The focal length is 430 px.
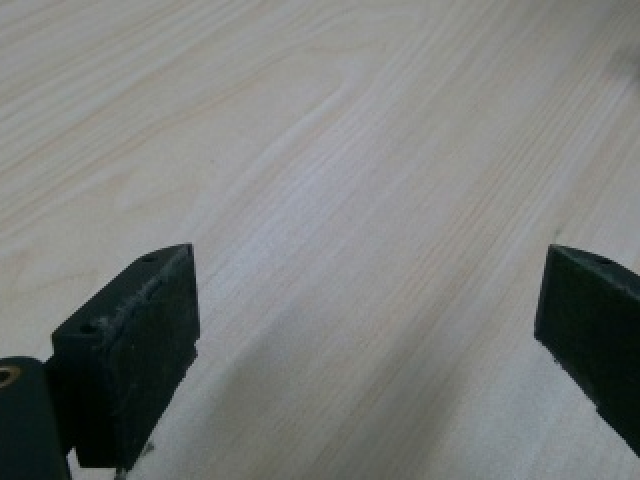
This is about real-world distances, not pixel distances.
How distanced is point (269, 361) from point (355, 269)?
0.038m

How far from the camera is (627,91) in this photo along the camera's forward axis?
0.589 ft

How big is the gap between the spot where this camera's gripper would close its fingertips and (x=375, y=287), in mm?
23

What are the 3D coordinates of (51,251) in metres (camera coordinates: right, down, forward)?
(-0.083, 0.003, 0.135)

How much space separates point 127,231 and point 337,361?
0.078m

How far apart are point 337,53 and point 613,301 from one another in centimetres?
14.7

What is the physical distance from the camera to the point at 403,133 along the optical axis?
0.163 m

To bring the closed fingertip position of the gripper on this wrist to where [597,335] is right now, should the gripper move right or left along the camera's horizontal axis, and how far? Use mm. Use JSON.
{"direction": "right", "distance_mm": 38}

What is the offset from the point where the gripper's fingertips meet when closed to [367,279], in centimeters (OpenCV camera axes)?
(0.2, 0.6, 2.2)

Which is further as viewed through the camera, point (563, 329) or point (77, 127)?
point (77, 127)

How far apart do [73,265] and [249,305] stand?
0.056 meters

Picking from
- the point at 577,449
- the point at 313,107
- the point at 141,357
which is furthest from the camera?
the point at 313,107

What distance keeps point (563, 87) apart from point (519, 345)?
11.7cm

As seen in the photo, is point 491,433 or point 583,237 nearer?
point 491,433

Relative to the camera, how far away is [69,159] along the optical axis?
0.151 m

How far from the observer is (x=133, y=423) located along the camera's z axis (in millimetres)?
69

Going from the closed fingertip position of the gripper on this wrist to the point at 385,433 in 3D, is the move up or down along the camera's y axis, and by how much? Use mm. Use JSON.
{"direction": "down", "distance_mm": 45}

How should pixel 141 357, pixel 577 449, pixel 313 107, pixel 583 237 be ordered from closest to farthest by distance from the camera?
pixel 141 357
pixel 577 449
pixel 583 237
pixel 313 107

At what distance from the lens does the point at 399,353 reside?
125mm

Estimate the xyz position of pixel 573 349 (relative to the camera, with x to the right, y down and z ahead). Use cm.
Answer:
(5.0, 2.2, 8.4)

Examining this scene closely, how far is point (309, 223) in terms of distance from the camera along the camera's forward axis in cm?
14.3

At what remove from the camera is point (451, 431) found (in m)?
0.115

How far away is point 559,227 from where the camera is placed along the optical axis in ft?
0.480

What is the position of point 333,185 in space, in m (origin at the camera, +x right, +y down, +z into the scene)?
(0.005, -0.019, 0.151)

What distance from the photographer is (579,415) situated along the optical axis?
0.118 metres

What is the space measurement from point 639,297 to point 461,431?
0.064m
